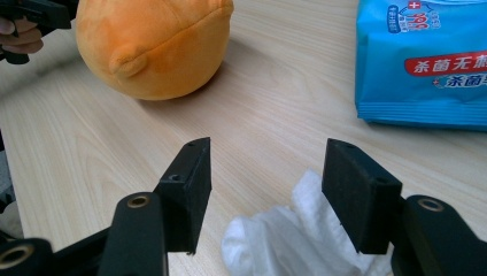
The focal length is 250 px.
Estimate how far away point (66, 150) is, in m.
0.246
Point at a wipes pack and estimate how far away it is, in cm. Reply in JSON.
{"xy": [424, 63], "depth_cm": 13.1}
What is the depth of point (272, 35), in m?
0.276
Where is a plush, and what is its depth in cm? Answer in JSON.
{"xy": [155, 46], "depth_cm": 18.3}
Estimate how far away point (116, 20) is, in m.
0.179
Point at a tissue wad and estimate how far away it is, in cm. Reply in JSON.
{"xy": [287, 242], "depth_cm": 13.7}
